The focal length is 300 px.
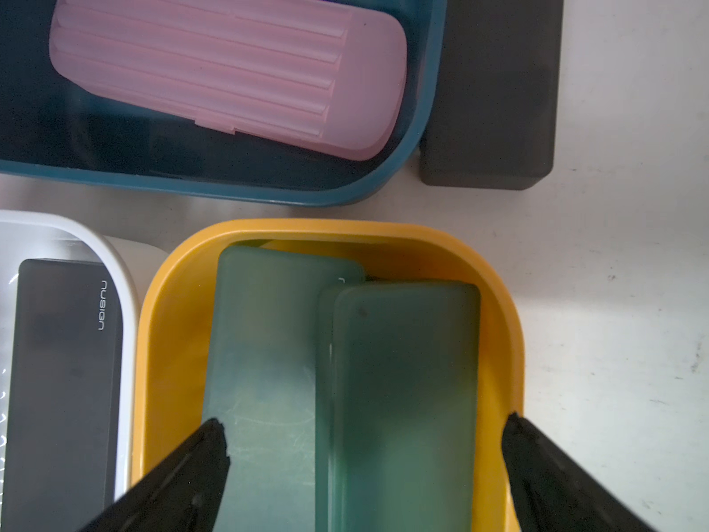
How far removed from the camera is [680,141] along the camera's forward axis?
0.167 metres

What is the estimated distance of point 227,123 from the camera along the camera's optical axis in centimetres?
17.7

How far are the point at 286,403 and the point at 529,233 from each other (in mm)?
162

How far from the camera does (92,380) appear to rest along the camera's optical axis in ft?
0.578

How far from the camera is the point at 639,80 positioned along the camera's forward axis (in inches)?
6.70

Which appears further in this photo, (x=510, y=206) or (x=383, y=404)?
(x=510, y=206)

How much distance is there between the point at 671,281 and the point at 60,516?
0.377 metres

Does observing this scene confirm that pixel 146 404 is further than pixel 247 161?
No

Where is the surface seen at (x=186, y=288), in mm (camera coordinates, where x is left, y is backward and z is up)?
(77, -140, -10)

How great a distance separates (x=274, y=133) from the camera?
6.91 inches

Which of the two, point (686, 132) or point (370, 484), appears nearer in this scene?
point (370, 484)

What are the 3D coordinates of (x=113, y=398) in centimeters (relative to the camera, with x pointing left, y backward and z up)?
(13.7, -17.4, -7.0)

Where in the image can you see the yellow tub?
[328,230]

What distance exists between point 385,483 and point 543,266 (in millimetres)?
143

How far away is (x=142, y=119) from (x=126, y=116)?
0.012 meters

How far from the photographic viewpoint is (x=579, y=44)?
17.4cm

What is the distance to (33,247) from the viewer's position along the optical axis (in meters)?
0.188

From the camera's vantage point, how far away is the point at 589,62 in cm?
17.3
